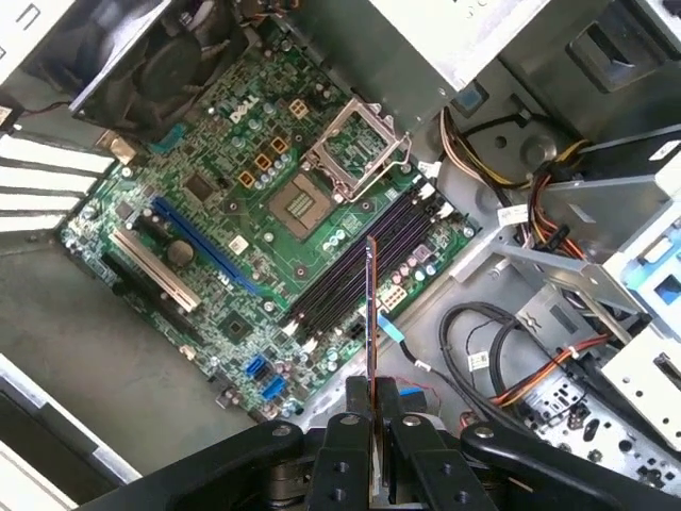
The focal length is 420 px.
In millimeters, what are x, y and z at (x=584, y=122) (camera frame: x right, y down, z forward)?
(179, -101, 307)

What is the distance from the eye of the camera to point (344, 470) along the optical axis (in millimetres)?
89

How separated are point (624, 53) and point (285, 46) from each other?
0.23 meters

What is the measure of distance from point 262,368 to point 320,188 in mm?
154

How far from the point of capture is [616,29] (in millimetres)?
190

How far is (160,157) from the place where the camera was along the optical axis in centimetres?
33.3

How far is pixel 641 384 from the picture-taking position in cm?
20.5

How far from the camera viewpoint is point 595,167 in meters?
0.26

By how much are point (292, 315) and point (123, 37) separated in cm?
21.6

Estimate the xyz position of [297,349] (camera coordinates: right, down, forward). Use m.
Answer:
(-0.037, 0.075, 0.353)

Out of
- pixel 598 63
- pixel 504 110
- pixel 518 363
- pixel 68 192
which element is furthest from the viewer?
pixel 518 363

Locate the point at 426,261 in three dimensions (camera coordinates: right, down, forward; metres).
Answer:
(0.069, 0.001, 0.342)

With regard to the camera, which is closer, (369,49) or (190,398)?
(369,49)

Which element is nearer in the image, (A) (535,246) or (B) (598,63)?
(B) (598,63)

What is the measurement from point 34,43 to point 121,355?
8.12 inches

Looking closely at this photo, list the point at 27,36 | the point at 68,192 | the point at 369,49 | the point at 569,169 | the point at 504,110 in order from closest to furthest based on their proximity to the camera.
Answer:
the point at 27,36 < the point at 369,49 < the point at 569,169 < the point at 68,192 < the point at 504,110

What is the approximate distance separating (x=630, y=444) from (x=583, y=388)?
2.34 inches

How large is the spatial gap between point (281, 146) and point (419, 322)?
0.19 m

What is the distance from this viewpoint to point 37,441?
193 mm

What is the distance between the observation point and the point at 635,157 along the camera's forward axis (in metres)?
0.23

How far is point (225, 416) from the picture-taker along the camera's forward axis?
0.34 meters

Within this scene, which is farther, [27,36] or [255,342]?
[255,342]

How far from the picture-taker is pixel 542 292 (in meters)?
0.30
